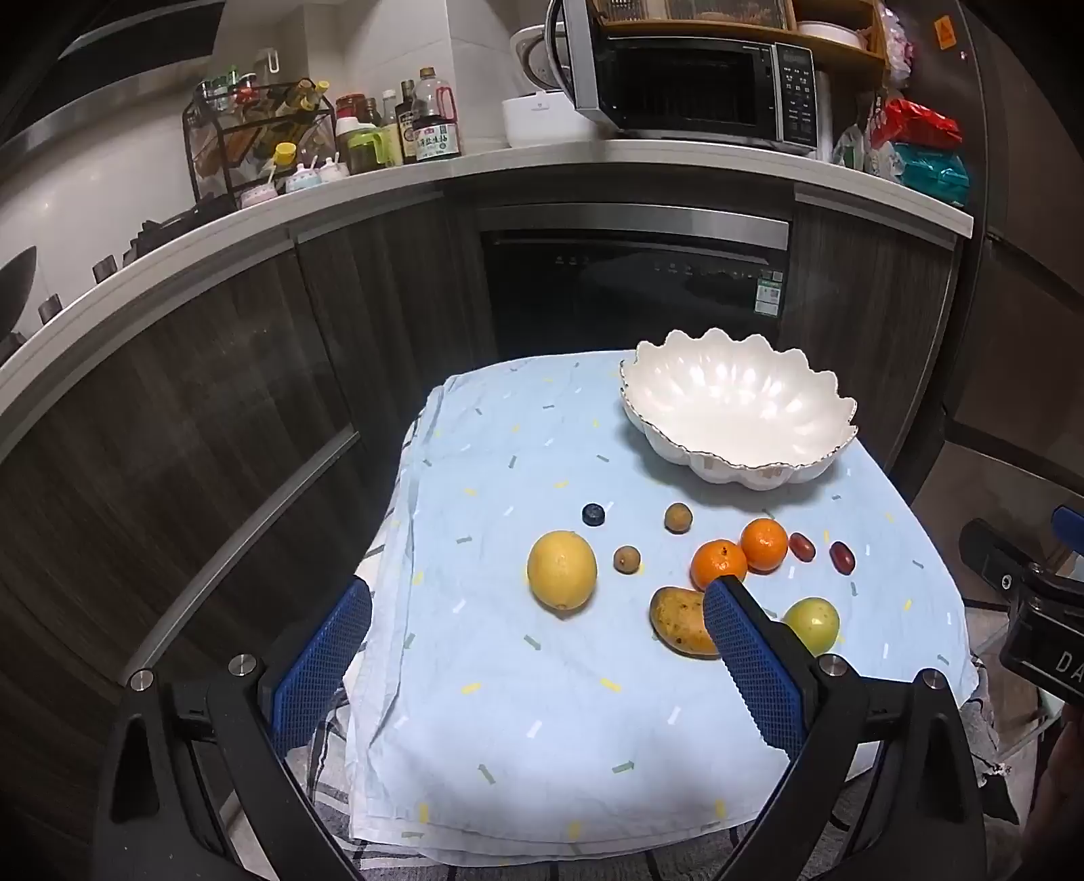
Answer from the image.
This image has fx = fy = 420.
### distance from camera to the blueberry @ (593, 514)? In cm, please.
37.9 cm

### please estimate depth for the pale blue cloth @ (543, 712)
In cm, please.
25.0 cm

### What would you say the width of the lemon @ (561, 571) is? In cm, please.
5.2 cm

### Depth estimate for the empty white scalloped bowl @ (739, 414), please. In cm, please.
48.0 cm

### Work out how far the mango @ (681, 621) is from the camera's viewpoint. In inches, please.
10.4 in

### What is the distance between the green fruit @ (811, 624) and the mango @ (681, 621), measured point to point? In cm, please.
9.9 cm

